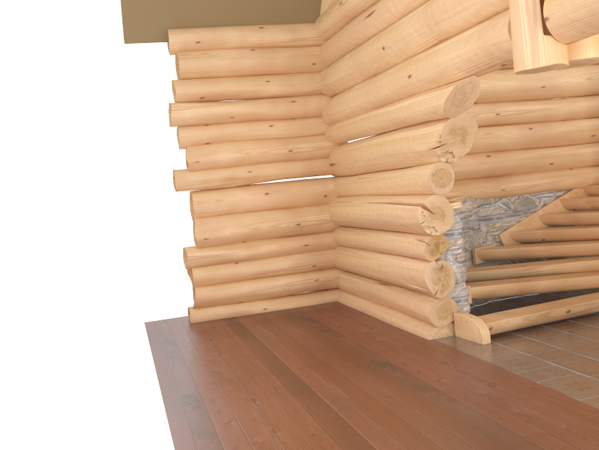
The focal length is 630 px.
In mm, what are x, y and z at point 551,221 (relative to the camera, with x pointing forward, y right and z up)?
(8958, 3542, 47)

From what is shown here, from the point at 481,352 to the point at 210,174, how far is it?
15.9 feet

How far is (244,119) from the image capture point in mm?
9597

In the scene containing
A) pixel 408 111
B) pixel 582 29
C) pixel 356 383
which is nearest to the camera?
pixel 582 29

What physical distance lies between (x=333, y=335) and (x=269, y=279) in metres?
2.23

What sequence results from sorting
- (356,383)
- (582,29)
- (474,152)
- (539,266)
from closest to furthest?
(582,29) < (356,383) < (539,266) < (474,152)

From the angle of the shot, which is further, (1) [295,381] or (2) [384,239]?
(2) [384,239]

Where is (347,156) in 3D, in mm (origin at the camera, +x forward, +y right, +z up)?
(9186, 695, 992)

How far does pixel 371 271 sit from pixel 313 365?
2334mm

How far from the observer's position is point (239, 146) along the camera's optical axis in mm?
9595

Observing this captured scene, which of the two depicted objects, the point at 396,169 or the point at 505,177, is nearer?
the point at 396,169

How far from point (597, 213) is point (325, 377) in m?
4.66

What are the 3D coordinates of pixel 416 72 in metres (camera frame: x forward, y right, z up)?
(6.79, 1.26, 1.64)

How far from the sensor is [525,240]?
8.86 meters

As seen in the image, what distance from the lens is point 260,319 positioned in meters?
9.33

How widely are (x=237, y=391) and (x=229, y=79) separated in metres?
5.14

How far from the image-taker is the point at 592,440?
14.0 ft

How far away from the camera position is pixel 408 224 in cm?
740

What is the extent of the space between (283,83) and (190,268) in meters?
3.15

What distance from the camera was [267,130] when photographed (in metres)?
9.72

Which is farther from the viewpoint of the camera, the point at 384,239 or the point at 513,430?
the point at 384,239

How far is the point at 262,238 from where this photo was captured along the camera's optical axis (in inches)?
387

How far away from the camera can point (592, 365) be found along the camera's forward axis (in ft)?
19.0
